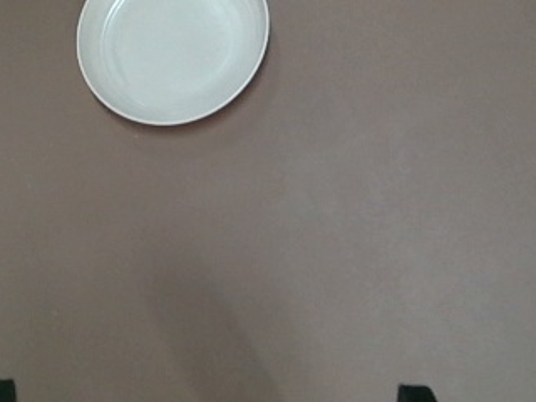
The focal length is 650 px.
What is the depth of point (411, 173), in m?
0.60
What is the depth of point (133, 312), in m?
0.61
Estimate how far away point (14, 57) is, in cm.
69.4
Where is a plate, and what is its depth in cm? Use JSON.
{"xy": [175, 22], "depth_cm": 66.9}
